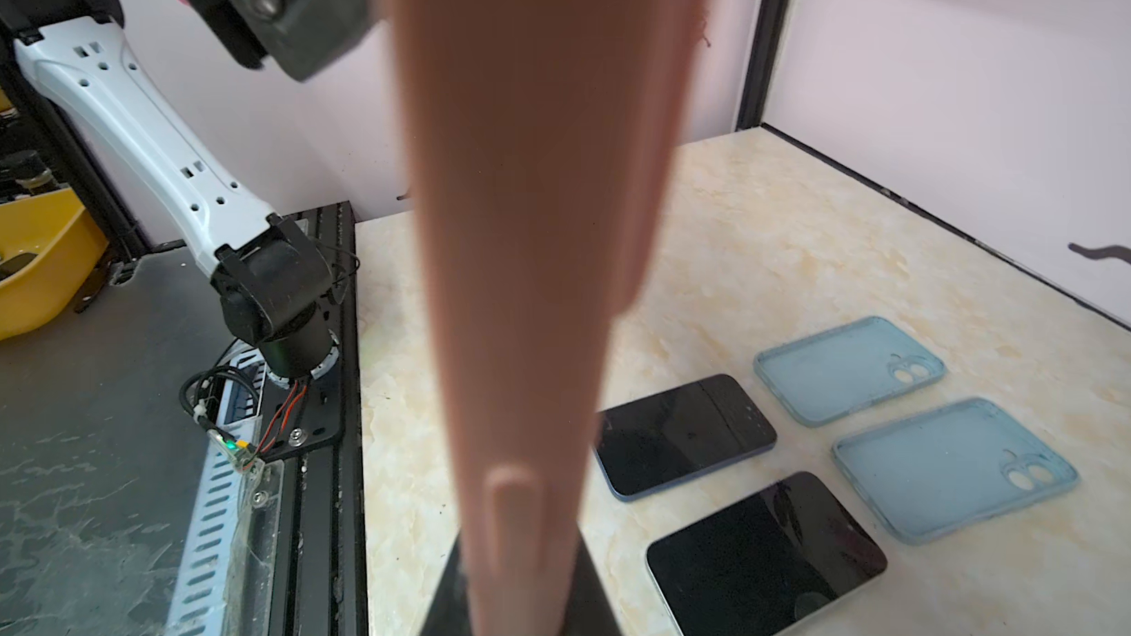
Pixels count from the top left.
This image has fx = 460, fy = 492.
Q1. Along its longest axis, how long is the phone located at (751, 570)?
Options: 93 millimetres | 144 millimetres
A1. 144 millimetres

